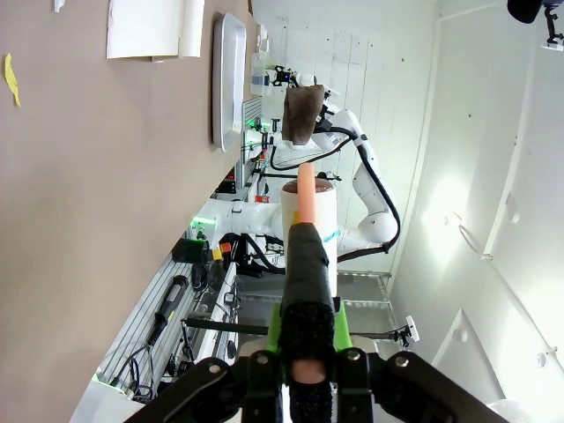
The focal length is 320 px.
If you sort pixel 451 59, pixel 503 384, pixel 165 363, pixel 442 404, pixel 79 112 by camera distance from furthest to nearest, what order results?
pixel 451 59
pixel 503 384
pixel 165 363
pixel 79 112
pixel 442 404

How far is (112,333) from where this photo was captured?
35.5cm

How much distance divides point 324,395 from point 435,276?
3.356m

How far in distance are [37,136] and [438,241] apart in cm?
342.7

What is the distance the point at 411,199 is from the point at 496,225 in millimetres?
1914

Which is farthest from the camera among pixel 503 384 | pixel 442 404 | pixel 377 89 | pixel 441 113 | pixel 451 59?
pixel 377 89

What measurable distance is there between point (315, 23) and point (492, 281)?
325.3 centimetres

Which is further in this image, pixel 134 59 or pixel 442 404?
pixel 134 59

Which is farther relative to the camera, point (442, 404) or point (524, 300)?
point (524, 300)

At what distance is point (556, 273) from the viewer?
1.350 metres

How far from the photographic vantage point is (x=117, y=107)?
0.333 metres

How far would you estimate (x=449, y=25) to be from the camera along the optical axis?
109.70 inches

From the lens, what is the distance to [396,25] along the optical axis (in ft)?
10.343

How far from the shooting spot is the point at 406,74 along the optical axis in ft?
11.083

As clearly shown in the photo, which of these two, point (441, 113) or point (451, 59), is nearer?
point (451, 59)

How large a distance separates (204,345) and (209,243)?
0.365 metres

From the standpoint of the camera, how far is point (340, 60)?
3411 millimetres

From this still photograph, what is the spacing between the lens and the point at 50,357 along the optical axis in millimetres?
227

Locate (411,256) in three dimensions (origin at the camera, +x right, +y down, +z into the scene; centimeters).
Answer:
(163.6, 50.3, 381.2)

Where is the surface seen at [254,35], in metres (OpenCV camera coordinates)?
(-0.201, -1.297, 2.038)

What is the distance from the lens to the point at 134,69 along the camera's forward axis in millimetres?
354

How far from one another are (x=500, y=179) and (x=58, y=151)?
262.1 centimetres

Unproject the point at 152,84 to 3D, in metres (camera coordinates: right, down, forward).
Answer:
(-0.190, -0.194, 0.415)
